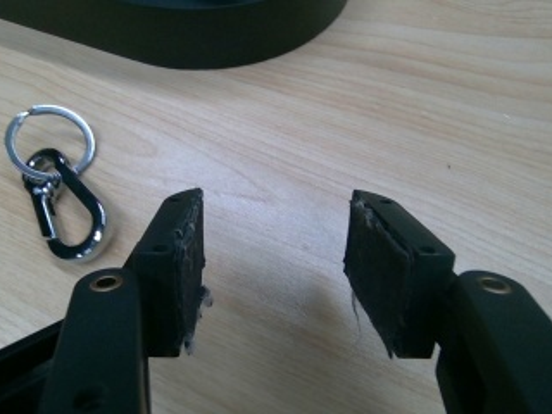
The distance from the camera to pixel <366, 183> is 0.140 metres.
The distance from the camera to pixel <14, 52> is 0.163 metres.
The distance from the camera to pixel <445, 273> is 0.072 metres.
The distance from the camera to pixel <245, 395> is 0.105 metres.
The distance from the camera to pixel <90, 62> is 0.162 metres.
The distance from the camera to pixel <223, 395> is 0.105 metres.
